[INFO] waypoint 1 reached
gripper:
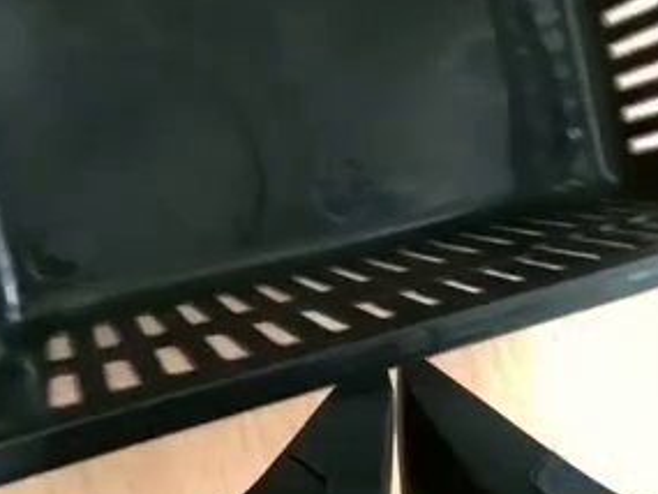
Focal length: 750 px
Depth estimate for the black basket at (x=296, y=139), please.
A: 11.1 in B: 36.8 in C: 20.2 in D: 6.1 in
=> D: 6.1 in
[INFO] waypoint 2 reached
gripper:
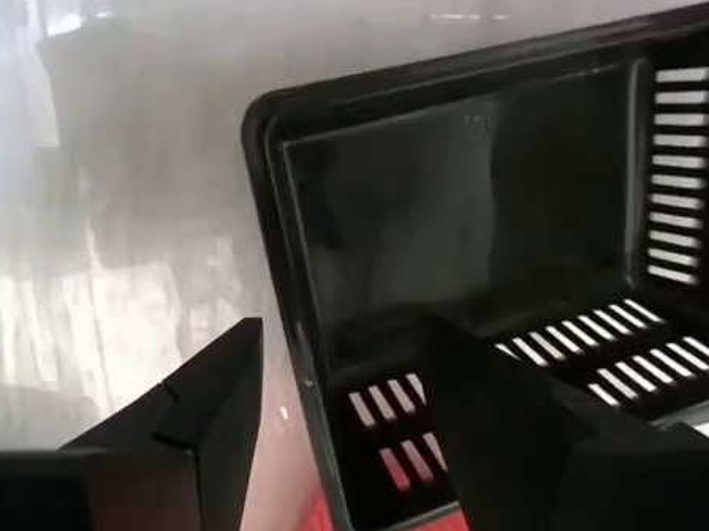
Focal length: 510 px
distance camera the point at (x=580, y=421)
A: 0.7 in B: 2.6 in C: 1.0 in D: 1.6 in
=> B: 2.6 in
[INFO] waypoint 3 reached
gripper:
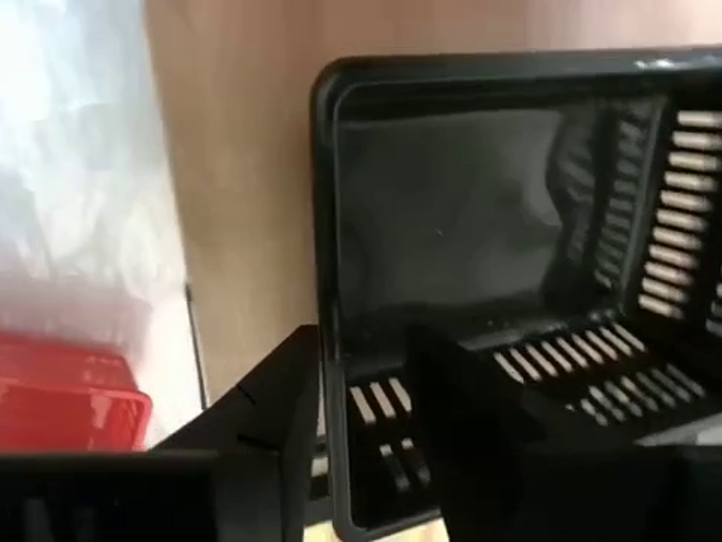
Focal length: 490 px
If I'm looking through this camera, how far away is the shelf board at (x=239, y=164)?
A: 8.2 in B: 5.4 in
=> B: 5.4 in
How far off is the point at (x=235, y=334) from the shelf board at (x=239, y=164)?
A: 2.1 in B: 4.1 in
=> A: 2.1 in
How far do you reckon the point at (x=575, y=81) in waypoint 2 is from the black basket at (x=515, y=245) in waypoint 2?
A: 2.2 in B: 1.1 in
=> A: 2.2 in
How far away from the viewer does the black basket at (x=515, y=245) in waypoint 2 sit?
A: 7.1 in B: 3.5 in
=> A: 7.1 in
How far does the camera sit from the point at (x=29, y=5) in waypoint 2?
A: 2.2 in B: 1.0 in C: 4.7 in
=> C: 4.7 in
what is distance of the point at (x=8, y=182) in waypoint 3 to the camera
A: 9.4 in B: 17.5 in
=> A: 9.4 in
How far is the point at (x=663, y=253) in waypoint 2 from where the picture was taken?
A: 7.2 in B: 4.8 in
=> A: 7.2 in
